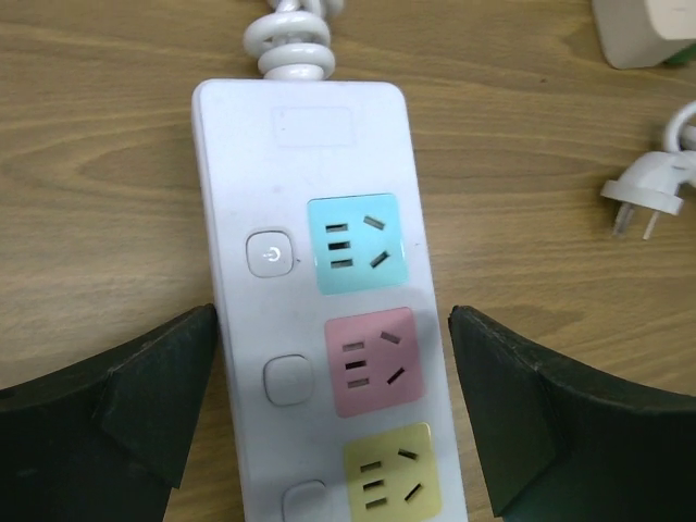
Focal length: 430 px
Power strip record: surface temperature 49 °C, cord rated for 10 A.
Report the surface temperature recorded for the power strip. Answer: 49 °C
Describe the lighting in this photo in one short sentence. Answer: The lighting is soft and somewhat dim, with no harsh shadows.
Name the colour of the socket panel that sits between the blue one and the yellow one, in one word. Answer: Pink
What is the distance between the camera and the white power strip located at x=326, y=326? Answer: 14.0 cm
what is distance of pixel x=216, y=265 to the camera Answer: 13.5 cm
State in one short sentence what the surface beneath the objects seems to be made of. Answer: The surface seems to be made of wood or a wood-grain laminate.
